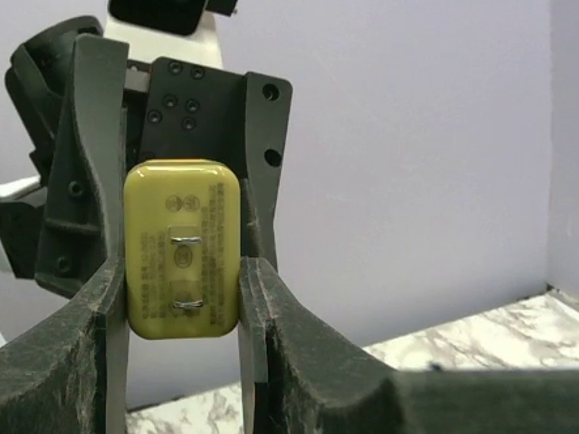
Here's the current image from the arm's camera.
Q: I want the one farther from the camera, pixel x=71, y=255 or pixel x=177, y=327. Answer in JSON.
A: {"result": "pixel x=71, y=255"}
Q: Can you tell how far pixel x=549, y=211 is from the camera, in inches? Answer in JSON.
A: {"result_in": 39.5}
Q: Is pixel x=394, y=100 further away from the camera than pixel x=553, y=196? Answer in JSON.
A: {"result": false}
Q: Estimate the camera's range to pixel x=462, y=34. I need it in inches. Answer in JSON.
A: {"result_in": 33.0}
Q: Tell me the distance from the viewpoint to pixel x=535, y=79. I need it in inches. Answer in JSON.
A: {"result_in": 35.7}
